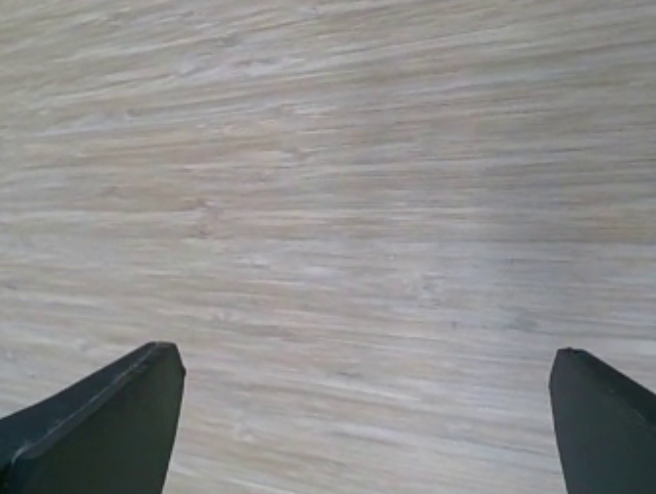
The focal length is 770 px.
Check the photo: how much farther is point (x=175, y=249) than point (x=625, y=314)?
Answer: Around 4.4 inches, I think.
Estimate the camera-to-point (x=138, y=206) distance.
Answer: The camera is 13.4 inches from point (x=138, y=206).
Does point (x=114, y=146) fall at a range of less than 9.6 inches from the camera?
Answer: no
